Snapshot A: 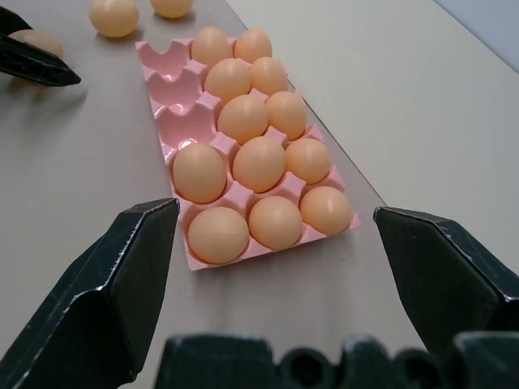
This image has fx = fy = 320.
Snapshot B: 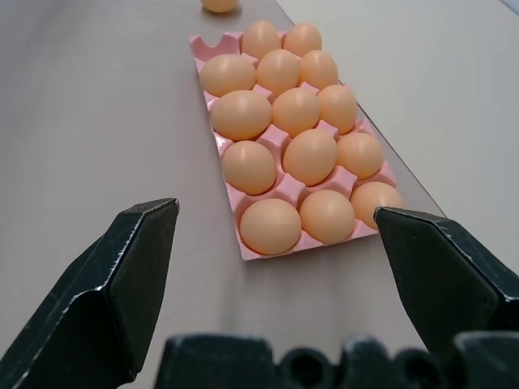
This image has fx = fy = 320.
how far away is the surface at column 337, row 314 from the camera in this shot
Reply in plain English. The surface at column 337, row 314 lies at roughly 8.7in from the camera.
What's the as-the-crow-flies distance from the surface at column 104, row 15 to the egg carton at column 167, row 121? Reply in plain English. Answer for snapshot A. The estimated distance from the egg carton at column 167, row 121 to the surface at column 104, row 15 is 5.8in.
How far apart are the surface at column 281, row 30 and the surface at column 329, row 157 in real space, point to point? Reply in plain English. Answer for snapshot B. Between the surface at column 281, row 30 and the surface at column 329, row 157, the distance is 9.0in.
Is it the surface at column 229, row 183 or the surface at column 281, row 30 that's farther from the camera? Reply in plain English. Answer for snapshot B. Looking at the surface at column 229, row 183 and the surface at column 281, row 30, the one further back is the surface at column 281, row 30.
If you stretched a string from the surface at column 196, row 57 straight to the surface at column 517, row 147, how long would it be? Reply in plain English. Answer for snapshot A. As the crow flies, the surface at column 196, row 57 to the surface at column 517, row 147 is 15.8in.
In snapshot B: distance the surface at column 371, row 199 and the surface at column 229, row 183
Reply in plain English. The estimated distance from the surface at column 229, row 183 to the surface at column 371, row 199 is 4.1in.
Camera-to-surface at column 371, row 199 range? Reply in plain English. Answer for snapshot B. Looking through the camera, the surface at column 371, row 199 is about 9.2in away.
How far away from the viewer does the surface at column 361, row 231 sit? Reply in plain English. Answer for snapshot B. In camera coordinates, the surface at column 361, row 231 has a depth of 8.8in.
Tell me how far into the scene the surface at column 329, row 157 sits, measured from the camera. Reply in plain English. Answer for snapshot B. The scene depth at the surface at column 329, row 157 is 9.4in.
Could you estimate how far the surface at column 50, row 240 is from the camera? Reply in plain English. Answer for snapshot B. In camera coordinates, the surface at column 50, row 240 has a depth of 8.6in.
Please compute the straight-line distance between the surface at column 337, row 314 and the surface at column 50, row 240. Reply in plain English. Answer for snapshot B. As the crow flies, the surface at column 337, row 314 to the surface at column 50, row 240 is 8.1in.
